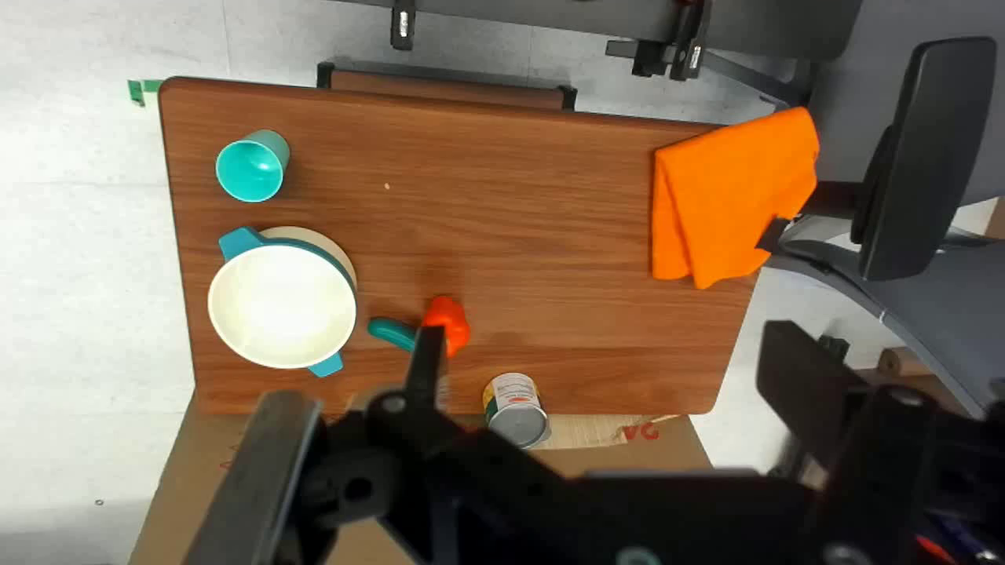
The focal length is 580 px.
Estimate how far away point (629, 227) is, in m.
0.580
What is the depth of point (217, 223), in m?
0.523
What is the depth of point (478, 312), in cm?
60.4
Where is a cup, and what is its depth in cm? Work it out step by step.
Pixel: (253, 159)
Endpoints: (221, 184), (289, 152)
Size in the image = sqrt((289 - 221)**2 + (184 - 152)**2) = 75 px
True size ~ 5.7 cm
Distance = focal length * true size / size in the image = 580 * 5.7 / 75 = 44.1 cm
